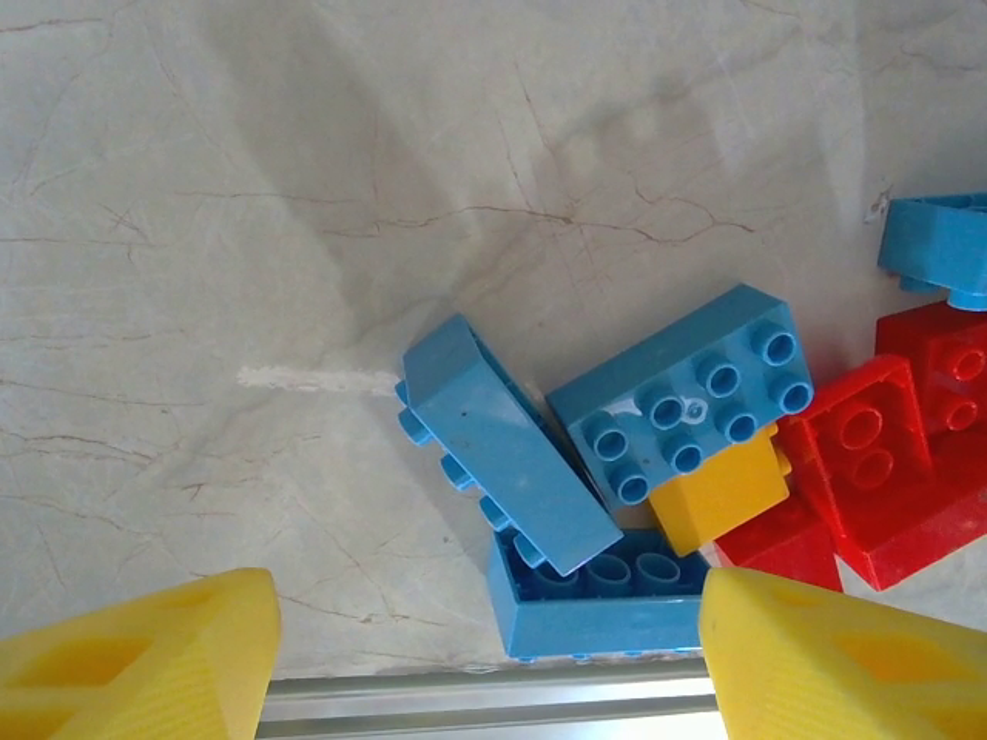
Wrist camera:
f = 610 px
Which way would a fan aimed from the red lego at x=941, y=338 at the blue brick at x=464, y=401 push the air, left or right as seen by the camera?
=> left
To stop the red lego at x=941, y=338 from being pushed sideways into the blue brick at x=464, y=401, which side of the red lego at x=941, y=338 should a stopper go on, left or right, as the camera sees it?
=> left
